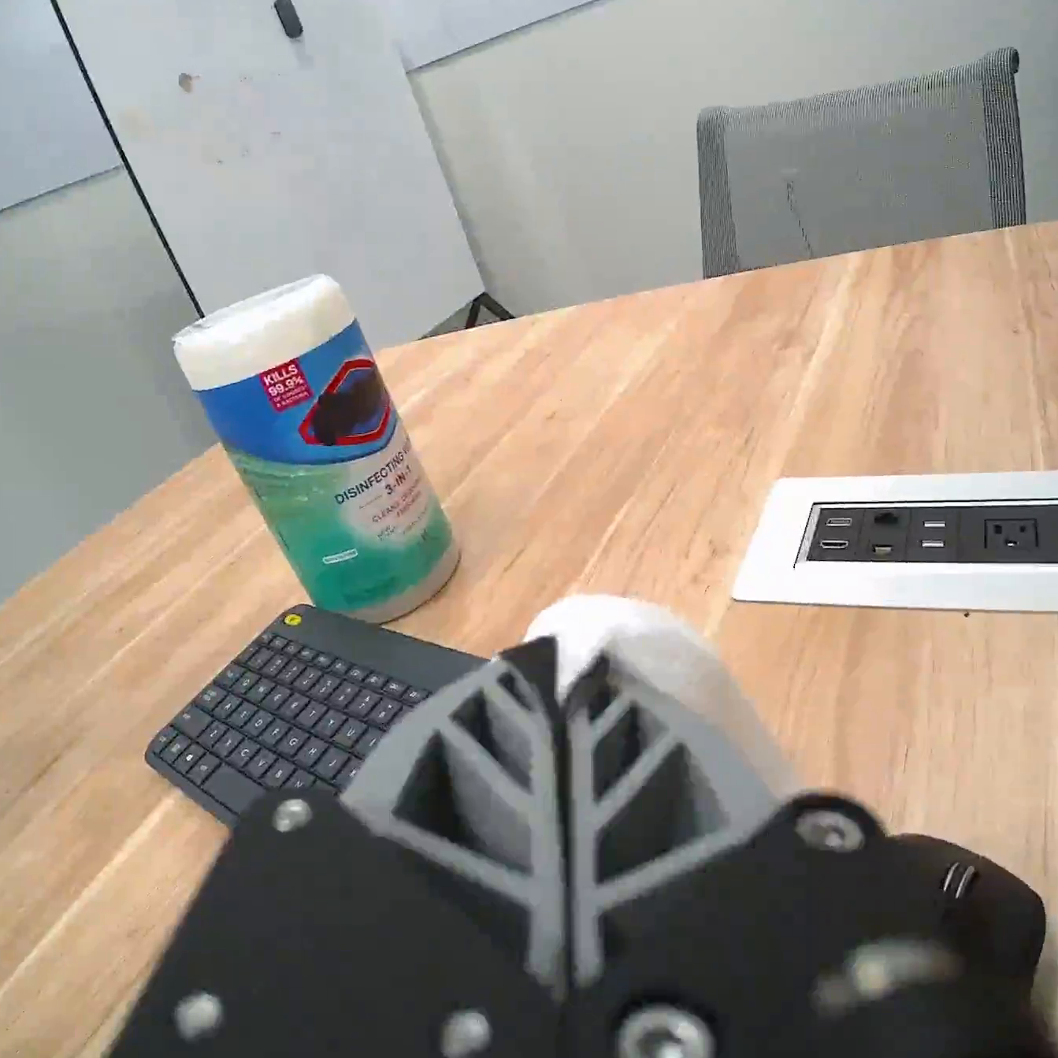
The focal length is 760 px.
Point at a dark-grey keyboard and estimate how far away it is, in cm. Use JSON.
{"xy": [310, 696], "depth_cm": 42.4}
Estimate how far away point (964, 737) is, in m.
0.296
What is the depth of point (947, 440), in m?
0.485
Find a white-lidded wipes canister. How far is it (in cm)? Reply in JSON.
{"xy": [283, 370], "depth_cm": 42.4}
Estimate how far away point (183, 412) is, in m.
2.246
